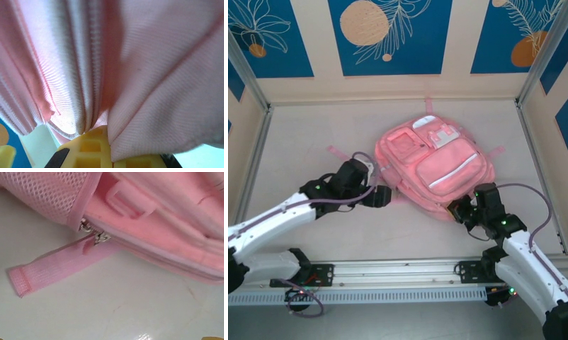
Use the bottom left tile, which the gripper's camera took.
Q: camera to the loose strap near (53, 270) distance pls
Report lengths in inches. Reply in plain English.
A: Looks like 9.5 inches.
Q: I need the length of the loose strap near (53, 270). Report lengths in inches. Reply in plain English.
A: Roughly 4.2 inches.
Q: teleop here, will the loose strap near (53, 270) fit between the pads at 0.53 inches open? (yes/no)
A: no
